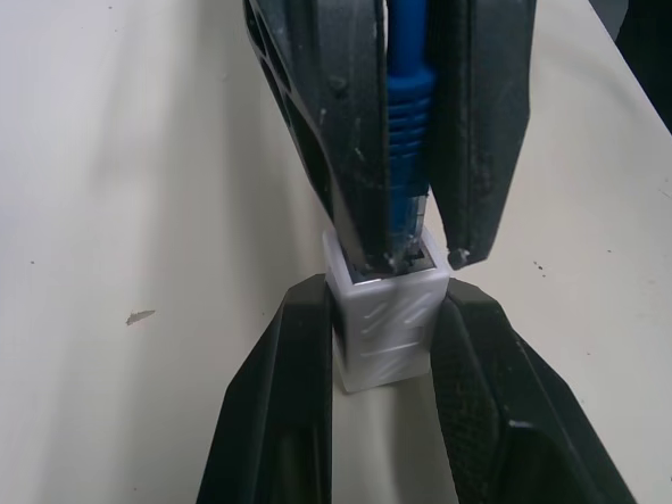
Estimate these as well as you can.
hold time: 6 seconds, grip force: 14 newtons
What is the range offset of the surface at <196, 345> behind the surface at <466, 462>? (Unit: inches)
Just about 1.5 in.
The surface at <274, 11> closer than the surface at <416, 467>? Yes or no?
yes
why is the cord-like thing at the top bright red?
it's blue, not red
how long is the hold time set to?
6 seconds
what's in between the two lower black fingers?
a small white plastic block
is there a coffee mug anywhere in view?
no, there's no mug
